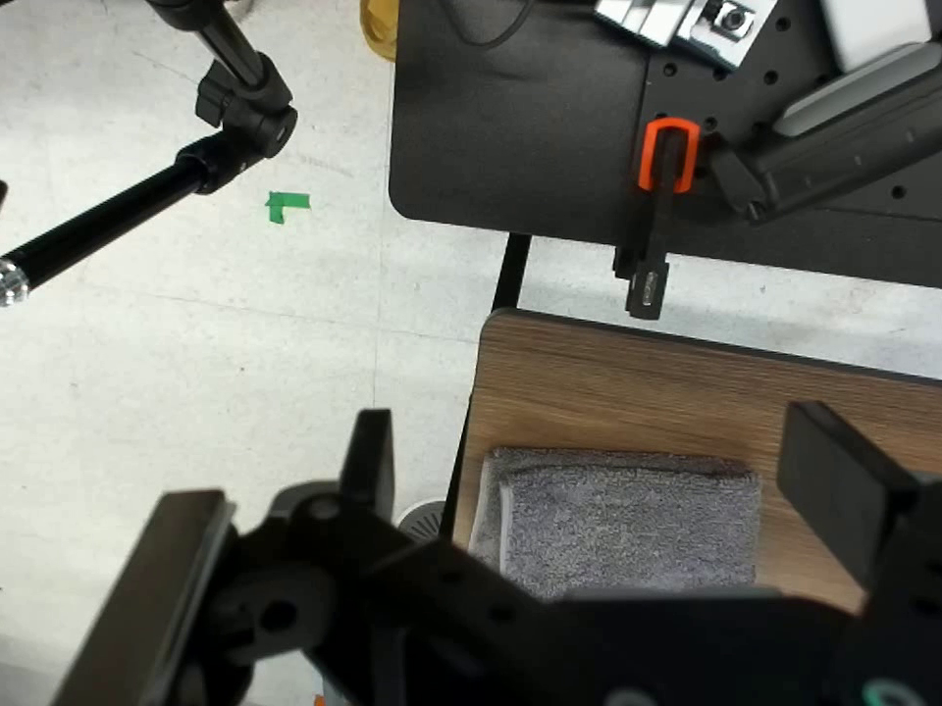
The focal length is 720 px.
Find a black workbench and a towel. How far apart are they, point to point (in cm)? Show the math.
Black workbench: pixel (518, 128), depth ≈ 41.9 cm
Towel: pixel (636, 521), depth ≈ 46.9 cm
Offset in the image plane ≈ 25.3 cm
Depth offset = 46.9 − 41.9 = 5.0 cm
Distance = √(offset in the image plane² + depth offset²) = √(25.3² + 5.0²) = 25.8 cm
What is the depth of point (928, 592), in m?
0.087
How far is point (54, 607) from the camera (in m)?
1.714
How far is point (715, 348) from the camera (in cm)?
44.9
